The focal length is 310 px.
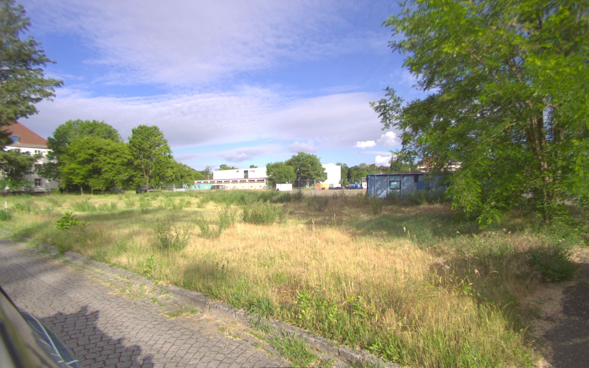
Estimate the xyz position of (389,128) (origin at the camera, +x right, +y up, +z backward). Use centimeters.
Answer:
(285, 154, -879)

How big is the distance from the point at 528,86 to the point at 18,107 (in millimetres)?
59850

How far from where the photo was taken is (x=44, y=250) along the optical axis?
8080mm

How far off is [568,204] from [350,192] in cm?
1194

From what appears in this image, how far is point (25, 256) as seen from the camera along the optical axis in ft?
24.1

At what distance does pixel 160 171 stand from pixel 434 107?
5233 cm

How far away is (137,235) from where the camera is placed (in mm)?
9461

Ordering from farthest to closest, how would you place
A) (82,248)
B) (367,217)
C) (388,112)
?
1. (367,217)
2. (388,112)
3. (82,248)

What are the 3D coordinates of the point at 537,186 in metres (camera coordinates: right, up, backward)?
(5.06, -0.08, -6.27)

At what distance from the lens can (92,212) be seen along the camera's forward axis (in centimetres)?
1726

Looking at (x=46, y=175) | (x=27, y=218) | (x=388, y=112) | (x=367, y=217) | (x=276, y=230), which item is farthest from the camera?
(x=46, y=175)

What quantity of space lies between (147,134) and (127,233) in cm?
4476

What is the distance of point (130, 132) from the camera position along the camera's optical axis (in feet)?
164

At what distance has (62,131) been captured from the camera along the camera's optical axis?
71.9 metres

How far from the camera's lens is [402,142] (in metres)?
10.3

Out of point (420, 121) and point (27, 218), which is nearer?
point (420, 121)

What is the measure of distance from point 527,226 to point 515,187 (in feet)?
6.84

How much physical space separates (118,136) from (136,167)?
29976 millimetres

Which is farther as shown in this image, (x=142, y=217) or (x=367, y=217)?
(x=142, y=217)

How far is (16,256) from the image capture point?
24.0ft

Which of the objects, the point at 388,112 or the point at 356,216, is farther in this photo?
the point at 356,216

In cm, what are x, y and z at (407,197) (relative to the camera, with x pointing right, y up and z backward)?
(588, -71, -1537)

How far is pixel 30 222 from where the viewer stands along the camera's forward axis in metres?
12.3
